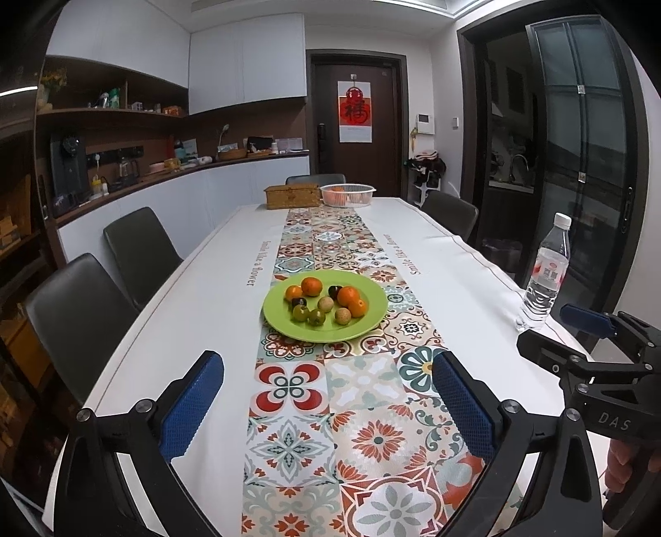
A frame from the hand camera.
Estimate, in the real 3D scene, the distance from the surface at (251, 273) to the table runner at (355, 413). Around 42.6 centimeters, point to point.
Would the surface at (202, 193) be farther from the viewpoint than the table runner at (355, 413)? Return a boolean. True
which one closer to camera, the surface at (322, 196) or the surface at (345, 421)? The surface at (345, 421) is closer to the camera.
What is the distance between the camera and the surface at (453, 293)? Around 48.4 centimeters.
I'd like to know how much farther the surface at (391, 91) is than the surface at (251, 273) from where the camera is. by 140.8 centimeters
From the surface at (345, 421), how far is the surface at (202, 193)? About 201.8 centimeters, straight-line.
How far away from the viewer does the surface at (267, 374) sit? The surface at (267, 374) sits about 32.8 centimeters away.
